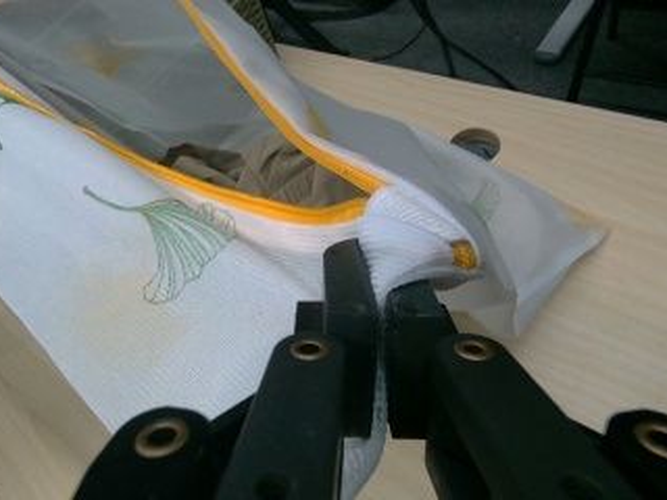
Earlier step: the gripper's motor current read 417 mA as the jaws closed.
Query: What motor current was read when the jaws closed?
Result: 417 mA
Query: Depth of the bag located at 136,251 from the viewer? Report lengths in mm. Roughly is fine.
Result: 172
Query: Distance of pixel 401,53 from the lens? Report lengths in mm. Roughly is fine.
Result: 1546
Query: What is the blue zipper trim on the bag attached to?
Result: The trim is yellow-orange, not blue; it edges the bag's opening.
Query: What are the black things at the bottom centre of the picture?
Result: The gripper's jaws
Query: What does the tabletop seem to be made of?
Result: It seems to be made of pale wood or a wood-look laminate.
